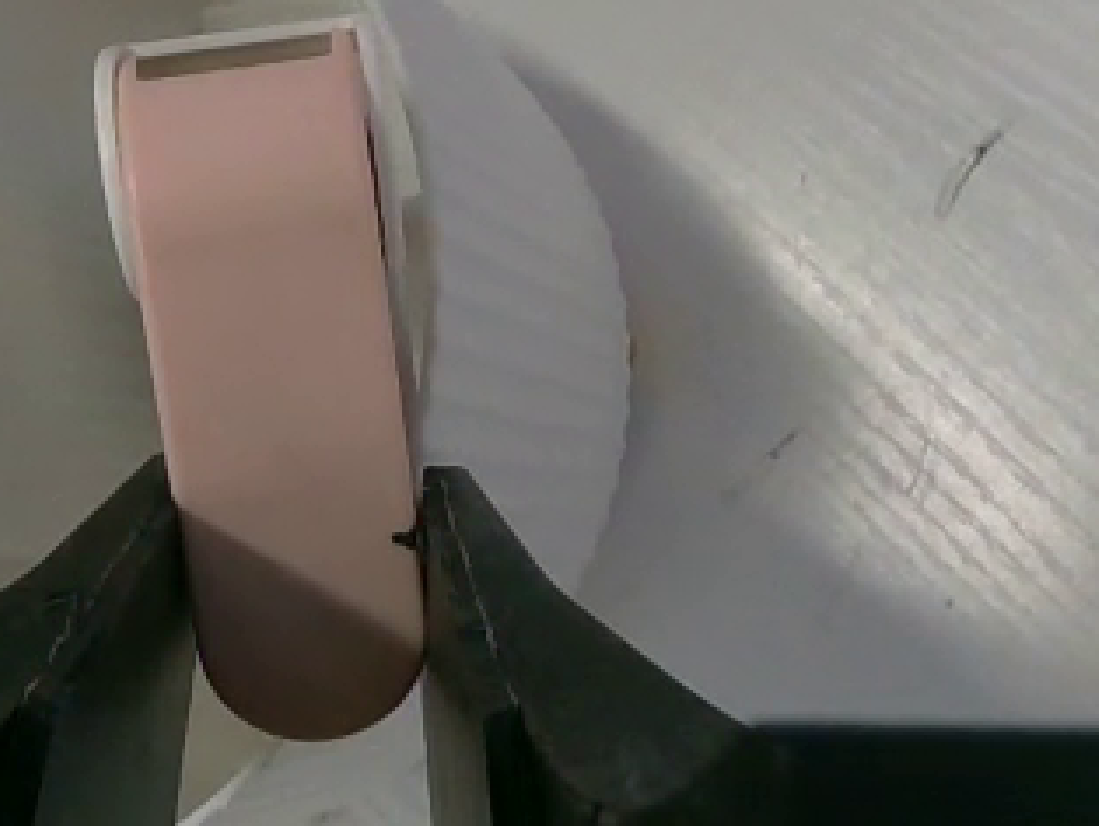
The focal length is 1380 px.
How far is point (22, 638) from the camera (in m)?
0.094
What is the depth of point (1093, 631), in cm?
19.5
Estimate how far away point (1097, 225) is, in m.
0.203
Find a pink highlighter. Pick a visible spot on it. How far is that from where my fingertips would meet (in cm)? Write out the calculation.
Where the fingertips would meet: at (309, 495), depth: about 14.9 cm
Pink highlighter: at (236, 134), depth: about 12.0 cm
Forward = object depth - fingertip depth = 12.0 - 14.9 = -2.9 cm
Right of the fingertips: about -0.5 cm
Down from the fingertips: about -3.5 cm
Total distance = sqrt(forward^2 + right^2 + down^2) = sqrt((-2.9)^2 + (-0.5)^2 + (-3.5)^2) = 4.6 cm
